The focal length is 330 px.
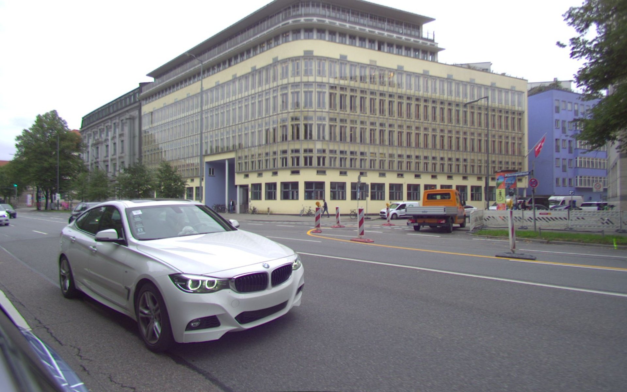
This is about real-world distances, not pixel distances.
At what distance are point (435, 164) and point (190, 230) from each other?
39.4 metres

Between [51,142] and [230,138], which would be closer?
[230,138]

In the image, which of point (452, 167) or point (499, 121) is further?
point (499, 121)

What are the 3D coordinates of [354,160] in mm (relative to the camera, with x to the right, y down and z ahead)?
(5037, -3675, 35722)

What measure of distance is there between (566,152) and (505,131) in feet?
44.0

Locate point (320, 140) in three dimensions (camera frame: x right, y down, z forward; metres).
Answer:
(1.25, -5.59, 34.80)

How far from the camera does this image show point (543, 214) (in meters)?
18.6

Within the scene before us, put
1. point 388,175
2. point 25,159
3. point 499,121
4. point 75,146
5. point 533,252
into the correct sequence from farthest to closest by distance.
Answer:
point 75,146
point 25,159
point 499,121
point 388,175
point 533,252

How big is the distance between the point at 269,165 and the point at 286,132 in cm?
423

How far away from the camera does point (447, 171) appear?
40.4 meters

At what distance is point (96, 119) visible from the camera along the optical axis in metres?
75.2

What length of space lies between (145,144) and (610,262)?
6301cm

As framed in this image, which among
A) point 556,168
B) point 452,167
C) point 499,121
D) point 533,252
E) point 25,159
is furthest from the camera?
point 25,159

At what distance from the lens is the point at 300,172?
114 feet

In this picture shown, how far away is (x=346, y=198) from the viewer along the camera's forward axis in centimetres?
3555

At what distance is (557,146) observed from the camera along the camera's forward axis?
48.4 metres

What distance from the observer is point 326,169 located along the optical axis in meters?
34.4

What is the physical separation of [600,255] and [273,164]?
99.7 ft

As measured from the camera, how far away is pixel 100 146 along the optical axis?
71613 millimetres

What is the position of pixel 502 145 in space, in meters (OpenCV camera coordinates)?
(26.34, -6.50, 44.25)

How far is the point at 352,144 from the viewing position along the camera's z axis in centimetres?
3583

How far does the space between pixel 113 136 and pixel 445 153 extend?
64424mm

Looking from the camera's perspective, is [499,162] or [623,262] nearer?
[623,262]
